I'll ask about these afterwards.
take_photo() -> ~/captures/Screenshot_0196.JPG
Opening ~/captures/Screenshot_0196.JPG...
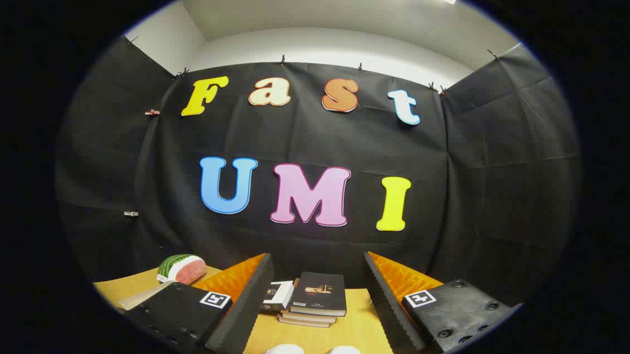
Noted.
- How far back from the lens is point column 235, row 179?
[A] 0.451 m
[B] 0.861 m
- [B] 0.861 m
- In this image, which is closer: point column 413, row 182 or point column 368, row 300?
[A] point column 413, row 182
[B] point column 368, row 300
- [B] point column 368, row 300
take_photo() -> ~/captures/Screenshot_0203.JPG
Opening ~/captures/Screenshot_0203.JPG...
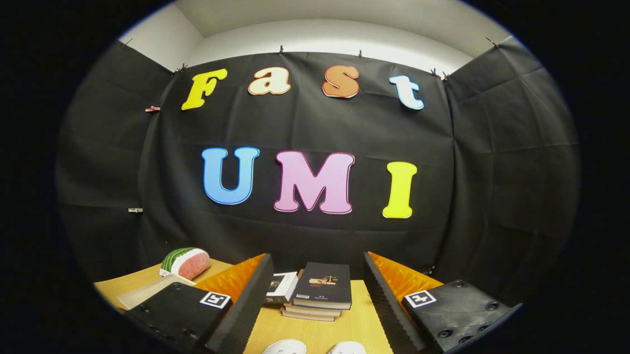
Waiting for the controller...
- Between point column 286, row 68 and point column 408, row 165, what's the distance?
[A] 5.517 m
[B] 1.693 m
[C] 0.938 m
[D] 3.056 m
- [C] 0.938 m
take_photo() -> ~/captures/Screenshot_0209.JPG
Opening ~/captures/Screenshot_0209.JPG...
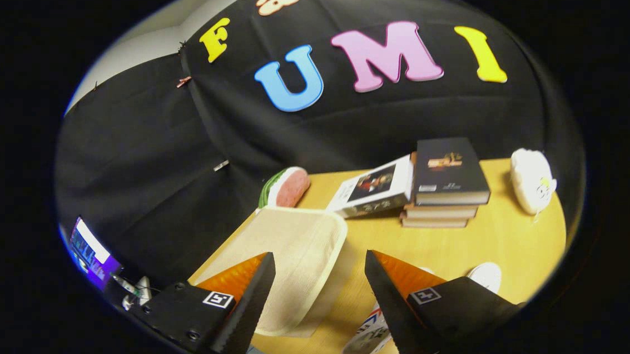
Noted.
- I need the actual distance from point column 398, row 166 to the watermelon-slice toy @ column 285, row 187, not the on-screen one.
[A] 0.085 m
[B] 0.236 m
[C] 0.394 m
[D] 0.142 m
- [C] 0.394 m
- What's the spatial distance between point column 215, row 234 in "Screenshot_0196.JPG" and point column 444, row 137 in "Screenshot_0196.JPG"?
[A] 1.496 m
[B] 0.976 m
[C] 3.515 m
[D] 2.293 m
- [A] 1.496 m
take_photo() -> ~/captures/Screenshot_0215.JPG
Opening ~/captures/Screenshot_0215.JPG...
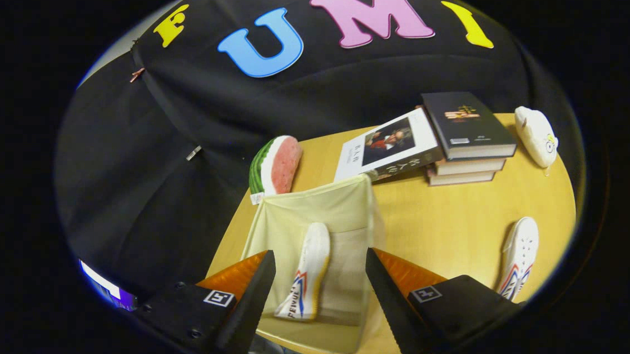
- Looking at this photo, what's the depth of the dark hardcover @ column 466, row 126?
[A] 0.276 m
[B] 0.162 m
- [A] 0.276 m
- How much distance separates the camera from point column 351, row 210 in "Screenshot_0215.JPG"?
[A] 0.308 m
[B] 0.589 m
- [A] 0.308 m
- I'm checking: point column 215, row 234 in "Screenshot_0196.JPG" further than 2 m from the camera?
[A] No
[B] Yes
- [A] No
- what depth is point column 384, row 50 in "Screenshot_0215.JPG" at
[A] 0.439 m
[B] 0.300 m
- [A] 0.439 m
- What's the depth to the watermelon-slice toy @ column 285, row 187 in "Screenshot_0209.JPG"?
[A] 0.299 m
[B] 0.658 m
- [B] 0.658 m
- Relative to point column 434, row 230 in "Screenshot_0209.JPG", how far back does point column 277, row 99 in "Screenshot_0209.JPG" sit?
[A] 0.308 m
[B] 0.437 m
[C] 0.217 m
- [B] 0.437 m
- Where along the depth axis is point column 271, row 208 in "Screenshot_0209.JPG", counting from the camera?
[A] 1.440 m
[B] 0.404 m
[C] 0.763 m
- [B] 0.404 m
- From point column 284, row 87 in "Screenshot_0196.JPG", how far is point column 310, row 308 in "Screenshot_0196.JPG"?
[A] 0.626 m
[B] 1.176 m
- [B] 1.176 m
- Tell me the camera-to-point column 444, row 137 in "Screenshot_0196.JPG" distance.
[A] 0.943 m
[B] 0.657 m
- [A] 0.943 m
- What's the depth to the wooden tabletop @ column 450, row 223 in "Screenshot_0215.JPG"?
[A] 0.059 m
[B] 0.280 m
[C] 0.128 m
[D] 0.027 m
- [B] 0.280 m
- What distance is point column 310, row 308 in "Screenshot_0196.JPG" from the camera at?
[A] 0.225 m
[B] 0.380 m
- [B] 0.380 m
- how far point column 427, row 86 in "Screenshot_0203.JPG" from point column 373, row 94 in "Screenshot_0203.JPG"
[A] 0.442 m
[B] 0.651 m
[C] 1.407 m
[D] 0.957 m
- [A] 0.442 m
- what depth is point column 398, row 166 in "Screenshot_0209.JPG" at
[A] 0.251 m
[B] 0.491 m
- [B] 0.491 m
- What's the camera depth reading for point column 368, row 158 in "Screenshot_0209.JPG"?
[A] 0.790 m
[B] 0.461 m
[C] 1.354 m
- [A] 0.790 m
